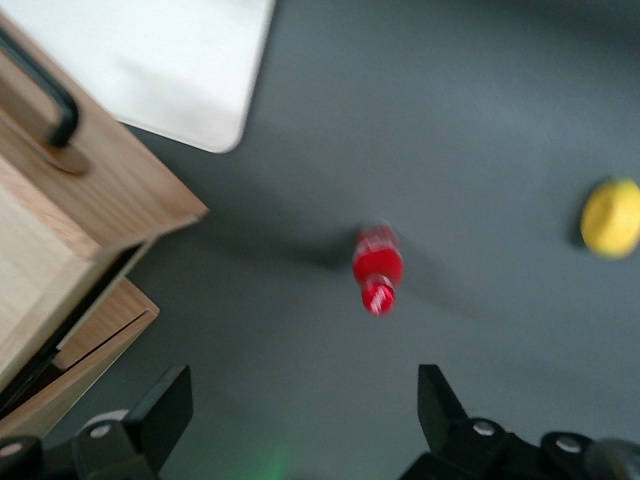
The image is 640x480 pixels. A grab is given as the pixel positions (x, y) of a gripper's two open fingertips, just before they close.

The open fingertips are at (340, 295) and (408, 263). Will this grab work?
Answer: Yes

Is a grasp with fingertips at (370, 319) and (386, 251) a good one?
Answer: Yes

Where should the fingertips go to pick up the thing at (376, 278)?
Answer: [[351, 270], [408, 291]]

